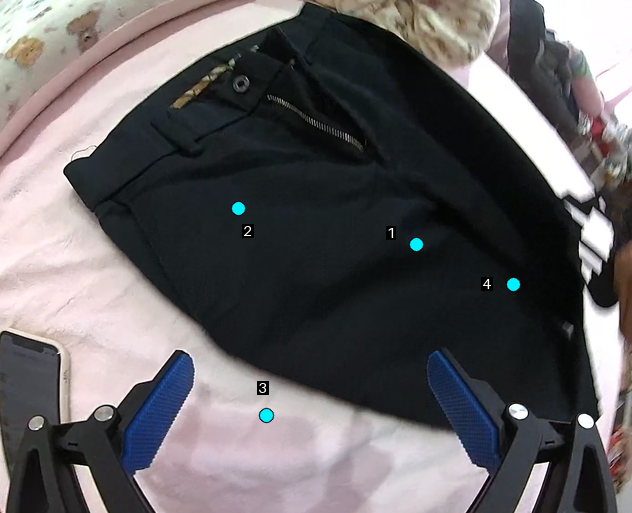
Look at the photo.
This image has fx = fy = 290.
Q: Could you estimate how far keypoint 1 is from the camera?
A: About 0.233 m
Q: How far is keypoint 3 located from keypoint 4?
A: About 0.304 m
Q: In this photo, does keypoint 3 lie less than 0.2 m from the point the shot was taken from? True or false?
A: True
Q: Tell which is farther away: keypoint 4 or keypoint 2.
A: Keypoint 4
